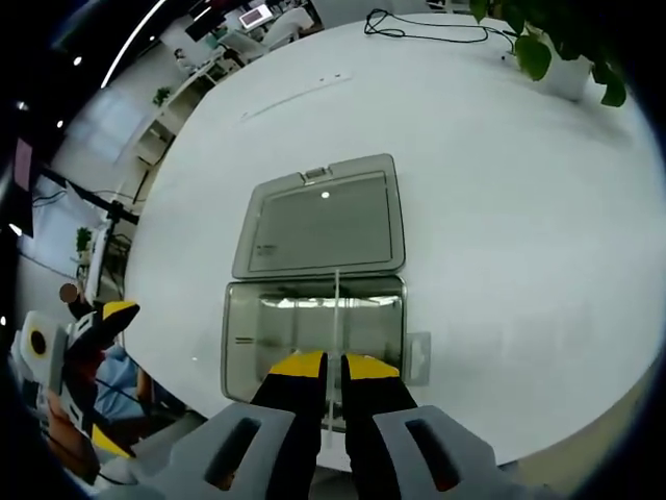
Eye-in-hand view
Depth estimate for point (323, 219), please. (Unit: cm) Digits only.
20.4
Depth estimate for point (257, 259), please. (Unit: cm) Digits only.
21.1
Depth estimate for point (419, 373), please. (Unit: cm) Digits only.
11.8
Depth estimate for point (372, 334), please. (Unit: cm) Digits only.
17.6
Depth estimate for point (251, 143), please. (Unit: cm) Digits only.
34.4
